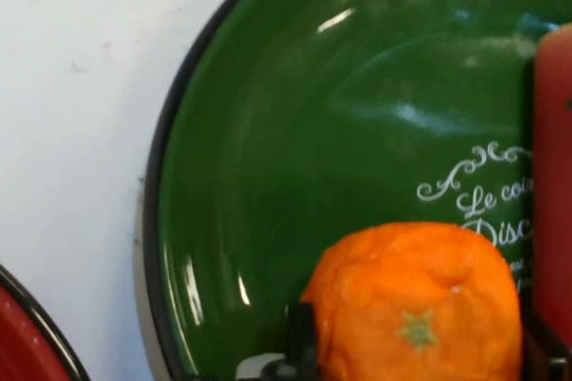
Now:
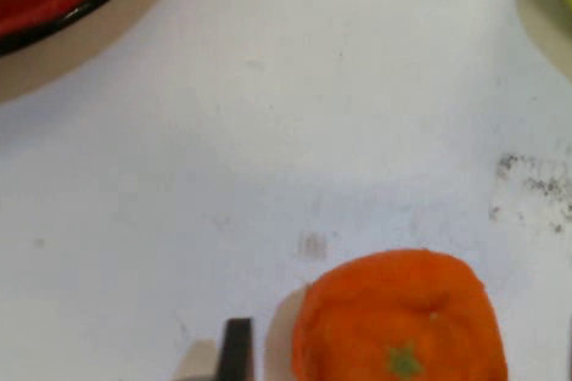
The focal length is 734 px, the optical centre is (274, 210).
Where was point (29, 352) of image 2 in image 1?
out of view
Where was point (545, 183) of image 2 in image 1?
out of view
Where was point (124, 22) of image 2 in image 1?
out of view
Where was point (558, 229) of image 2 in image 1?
out of view
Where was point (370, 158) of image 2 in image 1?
out of view
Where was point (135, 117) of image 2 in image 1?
out of view
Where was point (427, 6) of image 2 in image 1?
out of view
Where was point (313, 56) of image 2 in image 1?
out of view
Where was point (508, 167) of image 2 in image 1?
out of view
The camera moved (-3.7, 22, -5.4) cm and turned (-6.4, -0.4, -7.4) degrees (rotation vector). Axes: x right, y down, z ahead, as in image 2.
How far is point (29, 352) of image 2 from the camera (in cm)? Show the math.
Match in image 1: out of view, so can't triangulate
Depth by eye ≈ 23.0 cm
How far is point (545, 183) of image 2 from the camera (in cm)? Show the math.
Match in image 1: out of view, so can't triangulate
Depth by eye ≈ 25.0 cm
